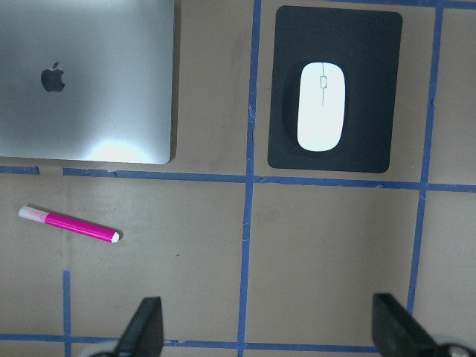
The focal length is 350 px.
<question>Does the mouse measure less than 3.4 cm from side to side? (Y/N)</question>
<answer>N</answer>
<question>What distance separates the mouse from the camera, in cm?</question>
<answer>Around 43.4 cm</answer>
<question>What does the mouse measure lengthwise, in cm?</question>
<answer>Around 11.1 cm</answer>
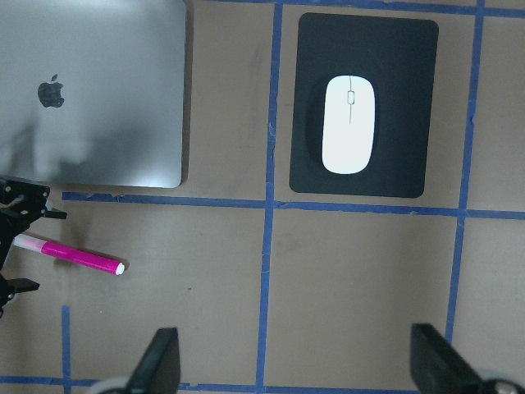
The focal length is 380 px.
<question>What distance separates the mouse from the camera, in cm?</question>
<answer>Around 43.4 cm</answer>
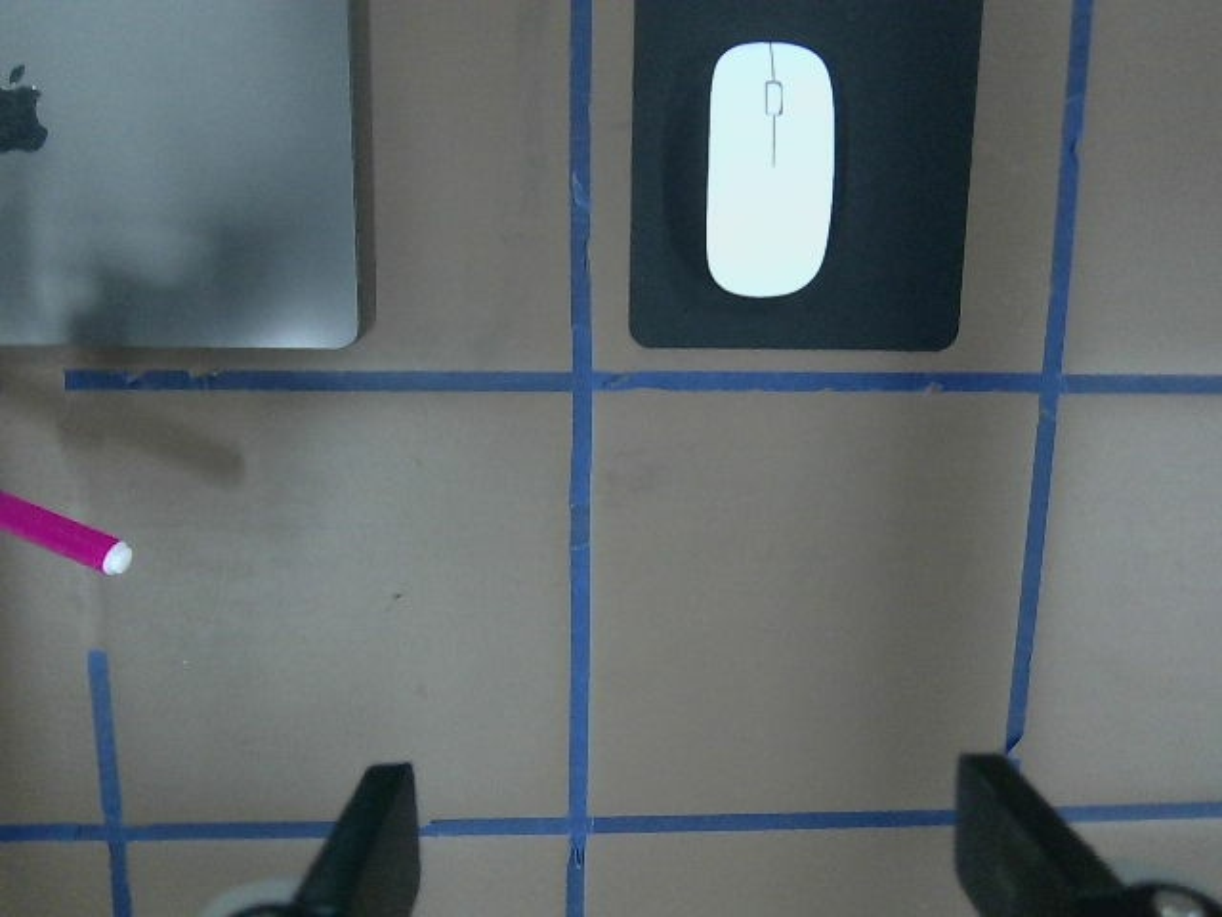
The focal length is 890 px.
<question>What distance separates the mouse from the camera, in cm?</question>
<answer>Around 40.0 cm</answer>
